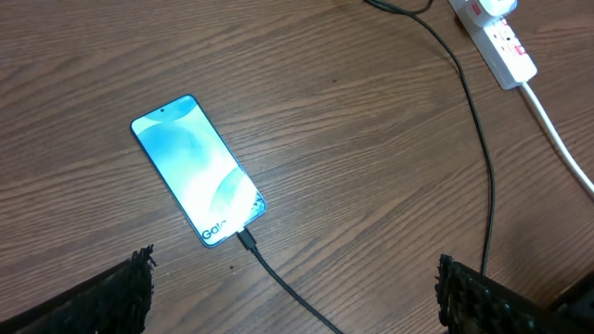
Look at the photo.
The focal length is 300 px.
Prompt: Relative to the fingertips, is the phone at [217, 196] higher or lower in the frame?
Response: Higher

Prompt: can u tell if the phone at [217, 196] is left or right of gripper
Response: Left

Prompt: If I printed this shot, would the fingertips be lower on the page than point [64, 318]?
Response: No

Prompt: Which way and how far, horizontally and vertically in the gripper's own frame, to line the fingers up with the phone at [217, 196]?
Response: Left by 8.4cm and down by 9.4cm

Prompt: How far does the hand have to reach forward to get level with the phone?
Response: 20.0cm

